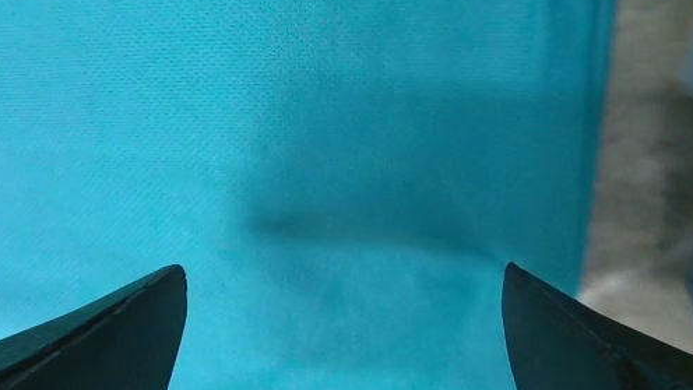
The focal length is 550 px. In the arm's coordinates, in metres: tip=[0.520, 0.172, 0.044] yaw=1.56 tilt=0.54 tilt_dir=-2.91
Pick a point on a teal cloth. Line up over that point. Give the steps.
Teal cloth: at (316, 94)
Where the gripper would land: (353, 248)
Error right in the image ≈ -0.010 m
Error up in the image ≈ 0.047 m
Image right, in the arm's axes = (cos(yaw), sin(yaw)) = (cos(1.56), sin(1.56)) = (0.011, 1.000)
Image up, in the arm's axes = (-sin(yaw), cos(yaw)) = (-1.000, 0.011)
Move = error right × image right + error up × image up = -0.010 × (0.011, 1.000) + 0.047 × (-1.000, 0.011) = (-0.047, -0.009) m
Goal = tip + move = (0.520, 0.172) + (-0.047, -0.009) = (0.473, 0.163) m
Length of the move = √((-0.047)² + (-0.009)²) = 0.048 m
Lined up already (within 0.02 m)? 0.048 ≥ 0.02, so no
